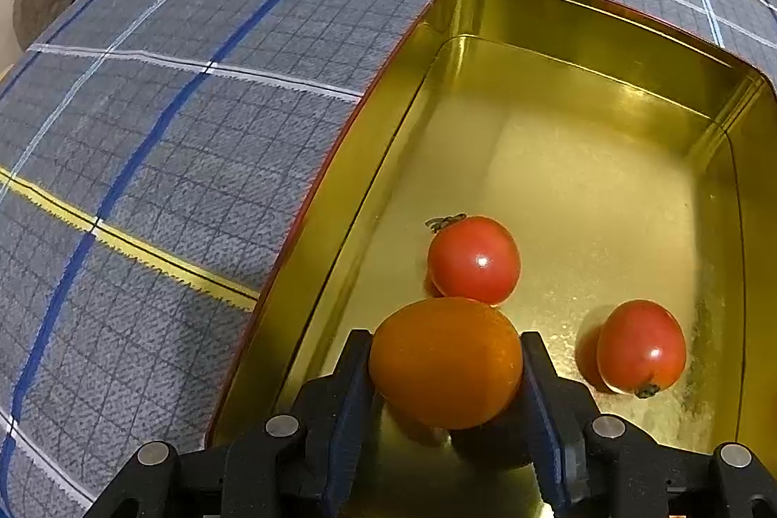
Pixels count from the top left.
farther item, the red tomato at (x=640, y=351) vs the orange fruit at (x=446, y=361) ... red tomato
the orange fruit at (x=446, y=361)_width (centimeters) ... 3.7
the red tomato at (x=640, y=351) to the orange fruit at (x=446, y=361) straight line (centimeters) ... 6.9
